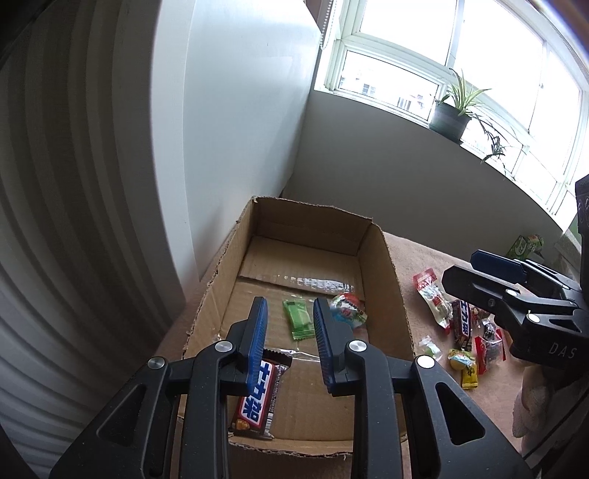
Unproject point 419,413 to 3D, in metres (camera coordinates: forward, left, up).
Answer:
(0.046, -0.039, -0.051)

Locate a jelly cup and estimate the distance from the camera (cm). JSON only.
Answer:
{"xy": [348, 309], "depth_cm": 22.8}

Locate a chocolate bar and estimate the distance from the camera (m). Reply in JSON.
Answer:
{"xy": [257, 398], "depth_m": 0.136}

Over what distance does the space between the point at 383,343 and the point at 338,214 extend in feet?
0.533

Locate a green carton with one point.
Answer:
[525,247]

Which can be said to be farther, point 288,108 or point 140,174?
point 288,108

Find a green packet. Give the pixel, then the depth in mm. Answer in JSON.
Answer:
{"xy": [300, 318], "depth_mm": 218}

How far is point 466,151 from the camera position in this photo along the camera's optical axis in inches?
21.78

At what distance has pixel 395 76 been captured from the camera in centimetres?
99.1

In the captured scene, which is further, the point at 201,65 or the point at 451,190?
the point at 451,190

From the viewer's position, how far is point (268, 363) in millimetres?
161

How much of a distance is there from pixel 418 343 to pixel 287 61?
471mm

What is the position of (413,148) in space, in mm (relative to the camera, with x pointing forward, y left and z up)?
(613, -403, 316)

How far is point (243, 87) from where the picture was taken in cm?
20.3

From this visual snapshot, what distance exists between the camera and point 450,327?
23.8cm

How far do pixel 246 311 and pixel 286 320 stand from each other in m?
0.042

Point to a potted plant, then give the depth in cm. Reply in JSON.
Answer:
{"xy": [451, 117], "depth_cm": 51.4}

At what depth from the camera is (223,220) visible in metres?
0.284

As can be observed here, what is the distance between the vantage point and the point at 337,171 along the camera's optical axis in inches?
28.86

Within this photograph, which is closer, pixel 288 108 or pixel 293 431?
pixel 293 431

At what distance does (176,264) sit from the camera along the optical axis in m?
0.177

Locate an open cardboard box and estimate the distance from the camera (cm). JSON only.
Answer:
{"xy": [394, 280], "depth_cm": 20.7}

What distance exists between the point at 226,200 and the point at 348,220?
0.157 m
